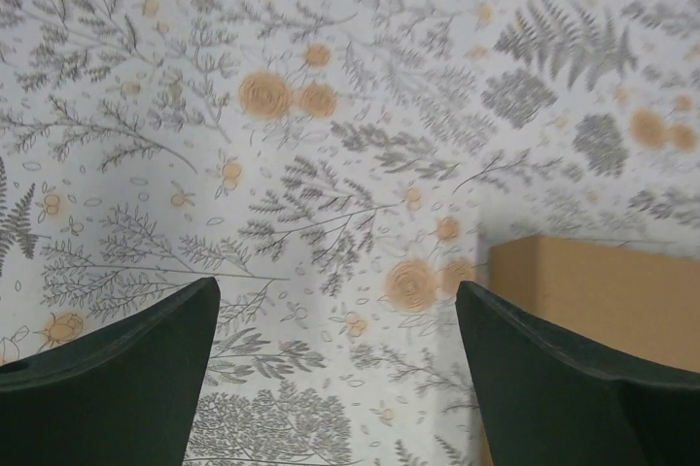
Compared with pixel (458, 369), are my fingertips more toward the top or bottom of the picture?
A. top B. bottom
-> A
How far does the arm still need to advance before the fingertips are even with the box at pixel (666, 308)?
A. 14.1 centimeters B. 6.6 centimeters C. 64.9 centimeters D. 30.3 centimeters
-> B
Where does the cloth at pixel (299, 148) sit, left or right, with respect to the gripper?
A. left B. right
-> A
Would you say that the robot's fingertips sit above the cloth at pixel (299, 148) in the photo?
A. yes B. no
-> B
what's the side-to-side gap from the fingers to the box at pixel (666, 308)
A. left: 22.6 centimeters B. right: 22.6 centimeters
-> B
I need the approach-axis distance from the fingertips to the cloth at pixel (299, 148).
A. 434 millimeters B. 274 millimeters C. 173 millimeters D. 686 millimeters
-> C
